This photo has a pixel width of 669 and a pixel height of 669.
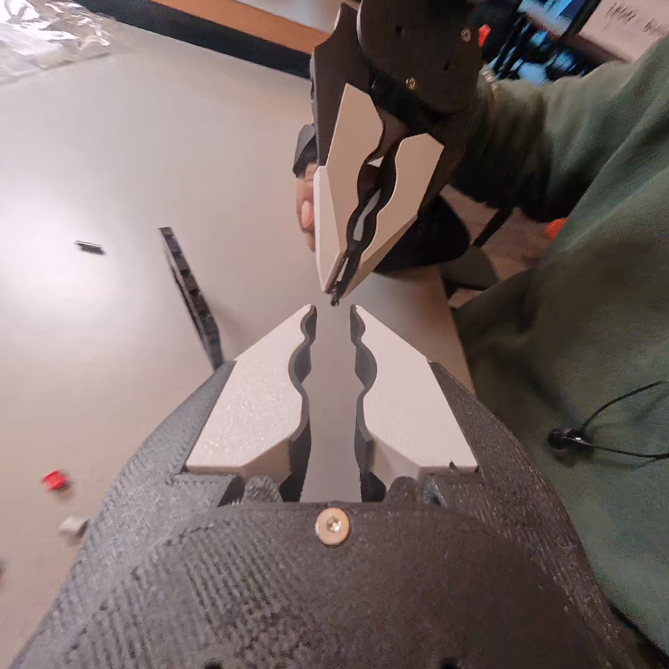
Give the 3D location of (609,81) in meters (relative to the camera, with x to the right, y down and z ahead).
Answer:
(0.260, -0.239, 0.265)

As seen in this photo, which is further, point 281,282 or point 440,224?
point 440,224

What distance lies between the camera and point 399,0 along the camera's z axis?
0.443 feet

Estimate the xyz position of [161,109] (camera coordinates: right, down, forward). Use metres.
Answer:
(-0.212, -0.275, 0.343)

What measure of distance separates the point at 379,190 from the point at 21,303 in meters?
0.250

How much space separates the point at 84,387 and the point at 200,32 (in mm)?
605

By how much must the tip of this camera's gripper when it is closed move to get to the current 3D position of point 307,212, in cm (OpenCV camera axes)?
(-1.6, -6.0, 1.8)

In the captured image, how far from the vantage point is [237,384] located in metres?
0.085

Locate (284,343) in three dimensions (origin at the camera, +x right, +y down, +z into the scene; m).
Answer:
(-0.018, 0.003, 0.104)

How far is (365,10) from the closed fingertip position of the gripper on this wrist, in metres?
0.139

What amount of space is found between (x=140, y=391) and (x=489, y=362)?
31.5cm

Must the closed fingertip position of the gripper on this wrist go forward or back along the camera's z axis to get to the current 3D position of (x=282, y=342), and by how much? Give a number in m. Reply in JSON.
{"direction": "back", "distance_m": 0.048}

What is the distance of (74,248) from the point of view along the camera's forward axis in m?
0.221

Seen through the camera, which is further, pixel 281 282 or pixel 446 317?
pixel 446 317

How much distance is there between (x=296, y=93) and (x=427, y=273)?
394mm

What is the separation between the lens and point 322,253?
15.6 cm

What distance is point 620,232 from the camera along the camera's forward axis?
223 mm

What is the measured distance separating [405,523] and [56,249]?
29.9cm

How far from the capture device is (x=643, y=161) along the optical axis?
0.233 m

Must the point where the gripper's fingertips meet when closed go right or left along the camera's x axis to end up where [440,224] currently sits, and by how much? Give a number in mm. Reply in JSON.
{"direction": "right", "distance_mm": 128}

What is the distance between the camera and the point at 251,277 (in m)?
0.250

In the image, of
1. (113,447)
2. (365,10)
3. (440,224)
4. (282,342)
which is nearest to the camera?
(282,342)

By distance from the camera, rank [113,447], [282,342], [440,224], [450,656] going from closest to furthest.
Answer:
[450,656]
[282,342]
[113,447]
[440,224]

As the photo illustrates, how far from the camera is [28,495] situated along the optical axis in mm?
144

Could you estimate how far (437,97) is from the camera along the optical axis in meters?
0.149

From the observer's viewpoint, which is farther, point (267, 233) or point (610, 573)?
point (267, 233)

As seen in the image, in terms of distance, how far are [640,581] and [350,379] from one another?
21.3 cm
